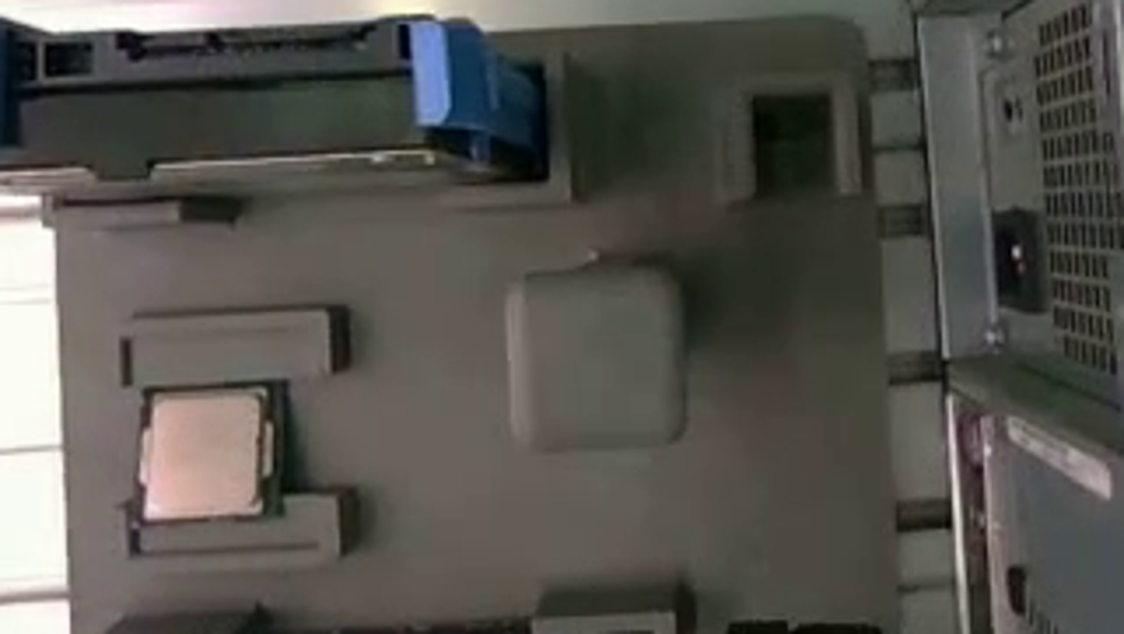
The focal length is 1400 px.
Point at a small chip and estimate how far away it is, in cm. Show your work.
Position in the image: (211, 436)
Opposite edges: (141, 457), (274, 457)
Size in pixels = 274 - 141 = 133 px
Real size ≈ 3.4 cm
Depth = focal length × real size / size in pixels = 1400 × 3.4 / 133 = 35.8 cm
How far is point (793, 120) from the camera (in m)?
0.349
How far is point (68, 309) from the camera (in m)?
0.366
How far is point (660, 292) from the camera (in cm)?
23.2
